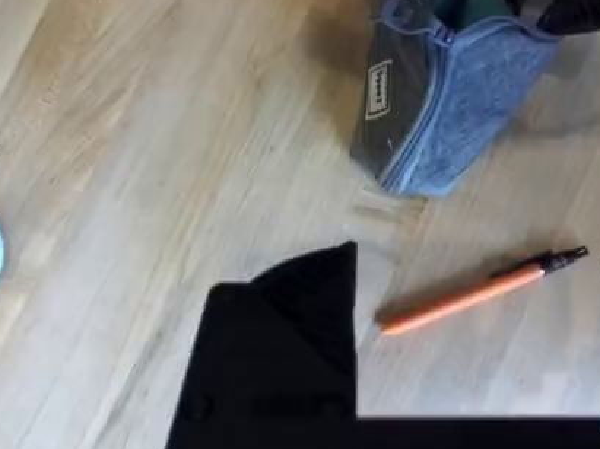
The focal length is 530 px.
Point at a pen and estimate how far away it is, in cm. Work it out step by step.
Position in the image: (482, 292)
Edges: (385, 334), (584, 246)
Apparent size = √((584 - 385)² + (334 - 246)²) = 218 px
True size ≈ 14.9 cm
Depth = focal length · true size / apparent size = 530 · 14.9 / 218 = 36.2 cm
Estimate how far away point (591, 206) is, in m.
0.372
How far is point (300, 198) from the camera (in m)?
0.382
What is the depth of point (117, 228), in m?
0.385
